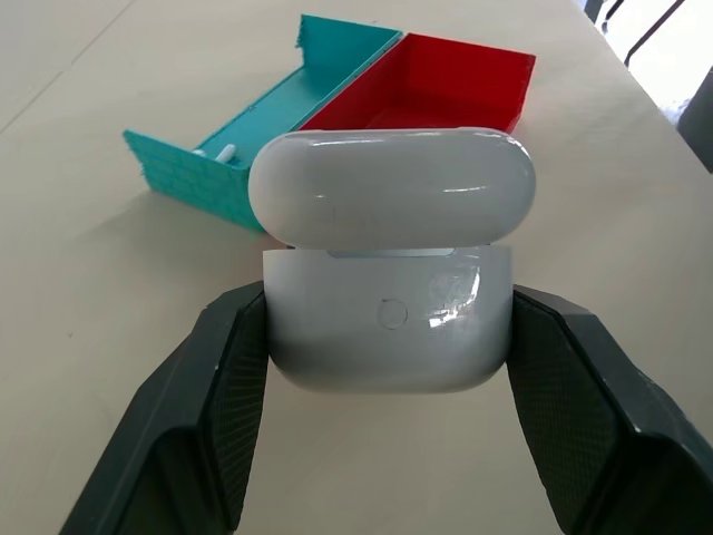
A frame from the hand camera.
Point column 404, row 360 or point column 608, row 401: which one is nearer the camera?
point column 608, row 401
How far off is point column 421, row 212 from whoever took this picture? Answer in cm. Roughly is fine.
8 centimetres
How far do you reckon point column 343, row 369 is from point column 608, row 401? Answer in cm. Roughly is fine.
4 centimetres
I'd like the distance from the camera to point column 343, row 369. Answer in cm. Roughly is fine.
8 centimetres
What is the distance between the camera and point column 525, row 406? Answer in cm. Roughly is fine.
8 centimetres
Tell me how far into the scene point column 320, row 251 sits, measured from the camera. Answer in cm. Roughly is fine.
8 centimetres
